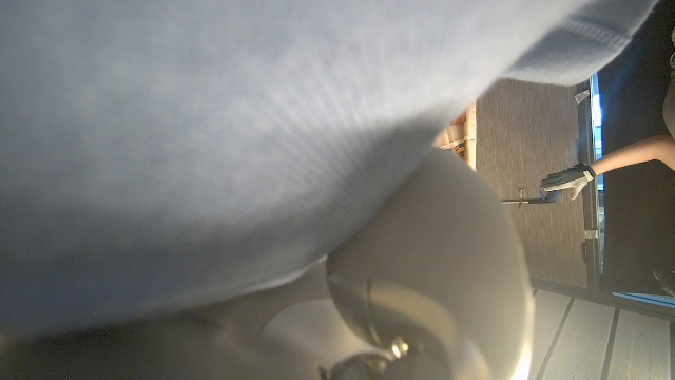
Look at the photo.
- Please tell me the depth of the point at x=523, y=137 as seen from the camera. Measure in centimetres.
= 188
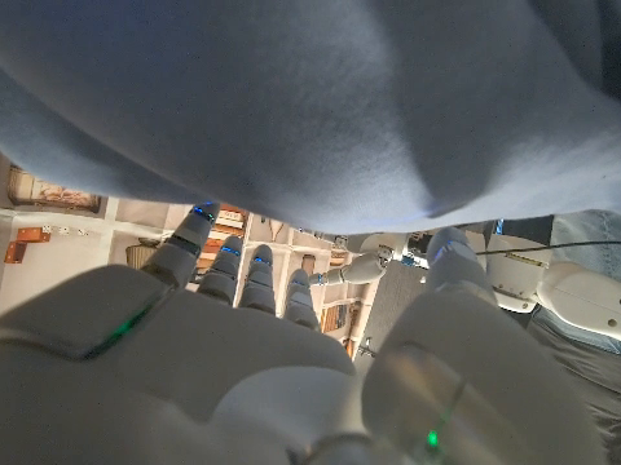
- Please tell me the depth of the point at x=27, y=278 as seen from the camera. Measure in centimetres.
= 47
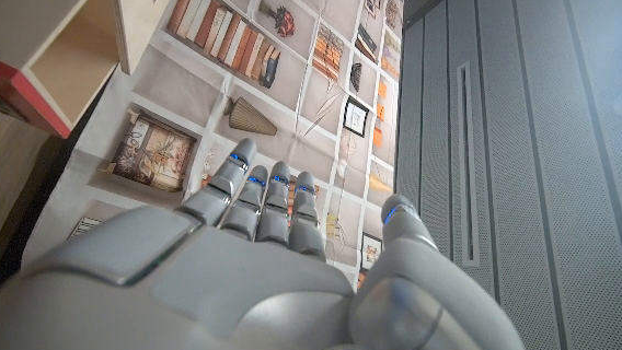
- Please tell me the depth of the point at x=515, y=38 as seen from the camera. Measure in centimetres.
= 146
